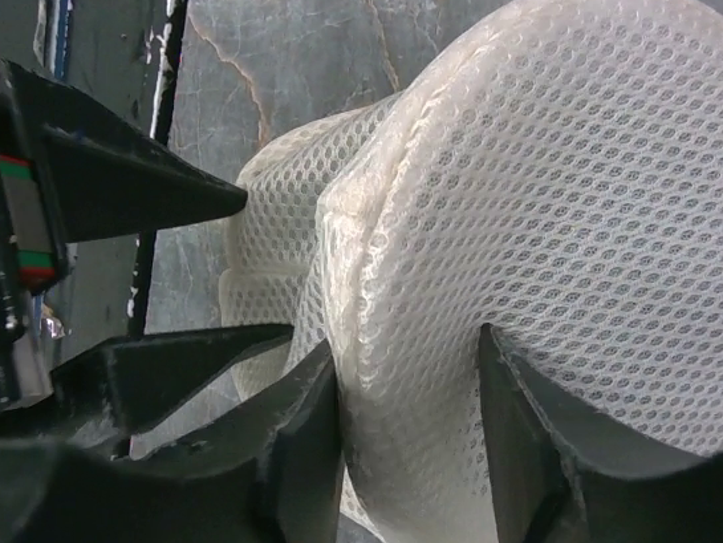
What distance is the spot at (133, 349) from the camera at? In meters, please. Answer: 0.147 m
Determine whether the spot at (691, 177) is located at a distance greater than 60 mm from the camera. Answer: Yes
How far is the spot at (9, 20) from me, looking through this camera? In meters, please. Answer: 0.293 m
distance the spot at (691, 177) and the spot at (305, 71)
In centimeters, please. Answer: 15.3 cm
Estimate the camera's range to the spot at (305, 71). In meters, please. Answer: 0.230 m
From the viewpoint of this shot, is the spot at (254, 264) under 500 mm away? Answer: Yes
